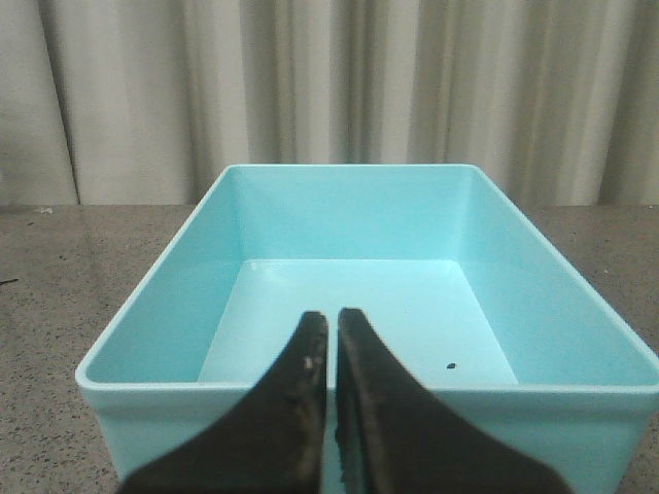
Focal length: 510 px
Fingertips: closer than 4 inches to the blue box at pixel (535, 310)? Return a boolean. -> False
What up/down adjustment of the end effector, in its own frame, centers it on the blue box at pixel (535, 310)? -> 3.5 inches down
